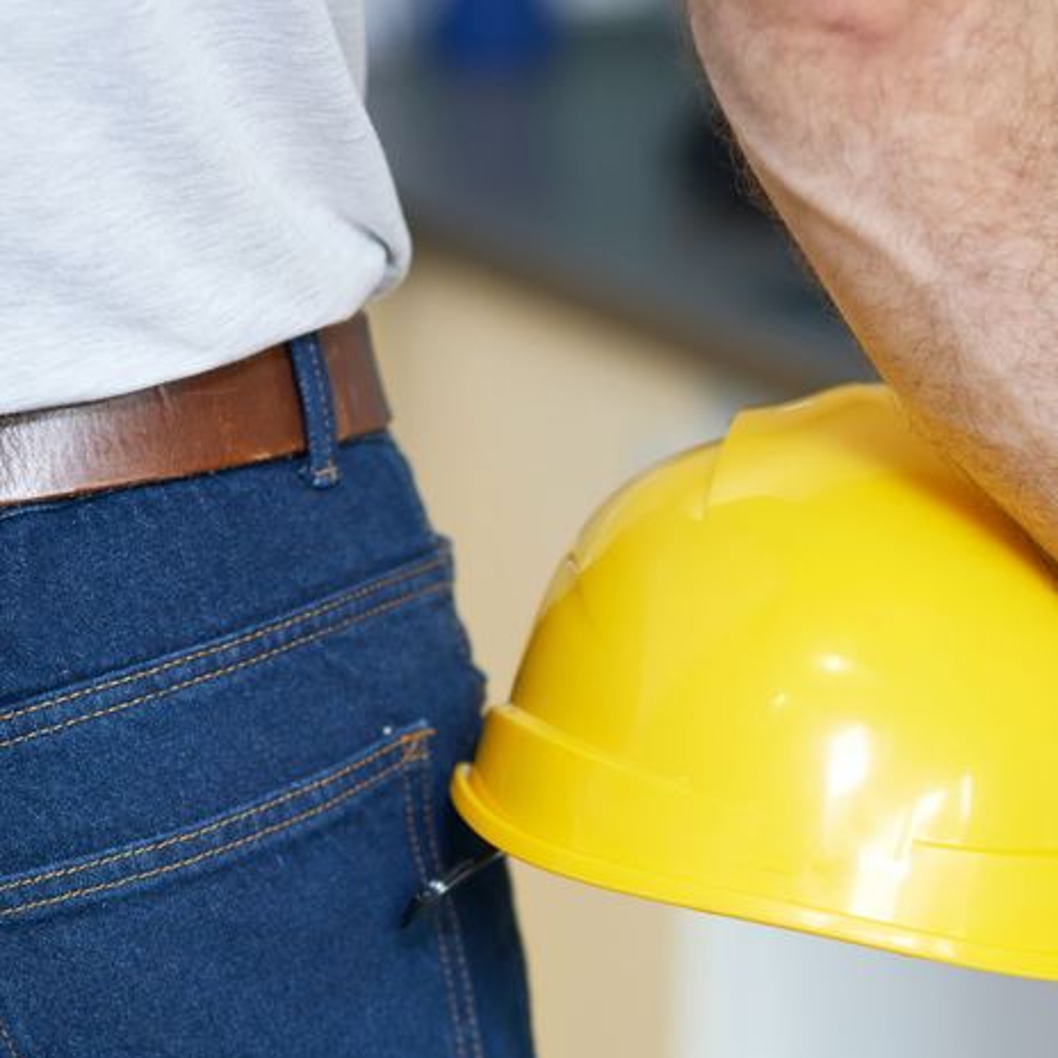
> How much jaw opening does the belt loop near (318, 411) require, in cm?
1.0 cm
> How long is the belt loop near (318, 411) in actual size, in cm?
5.2 cm
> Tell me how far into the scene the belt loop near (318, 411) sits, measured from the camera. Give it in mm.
1678 mm
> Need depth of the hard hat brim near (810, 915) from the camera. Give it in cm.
161.8 cm
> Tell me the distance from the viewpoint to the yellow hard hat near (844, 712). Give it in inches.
64.0 in
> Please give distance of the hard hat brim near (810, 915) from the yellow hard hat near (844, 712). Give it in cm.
6.8 cm
